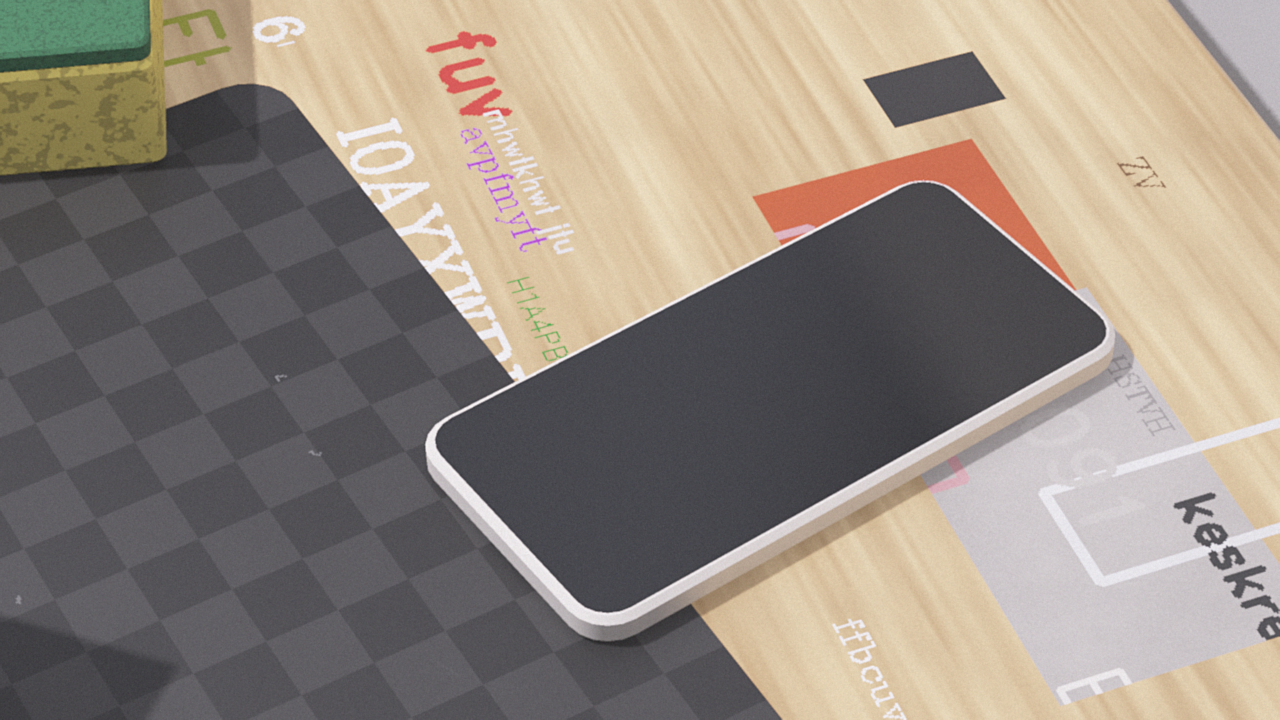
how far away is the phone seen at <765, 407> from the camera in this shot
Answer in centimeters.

It's about 69.6 cm away.

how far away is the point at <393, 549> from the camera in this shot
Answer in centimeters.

It's about 67.9 cm away.

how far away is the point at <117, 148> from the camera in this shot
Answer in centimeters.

It's about 76.1 cm away.

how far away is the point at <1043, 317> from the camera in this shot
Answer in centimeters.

It's about 71.6 cm away.

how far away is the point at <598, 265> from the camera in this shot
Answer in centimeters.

It's about 74.1 cm away.

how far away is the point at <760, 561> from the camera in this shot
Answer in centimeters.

It's about 67.2 cm away.

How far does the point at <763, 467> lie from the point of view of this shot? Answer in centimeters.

That's 68.4 cm.

